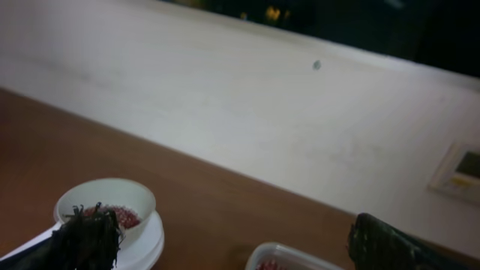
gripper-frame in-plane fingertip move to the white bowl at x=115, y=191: 0.20m left; 0.17m down
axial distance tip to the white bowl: 0.24m
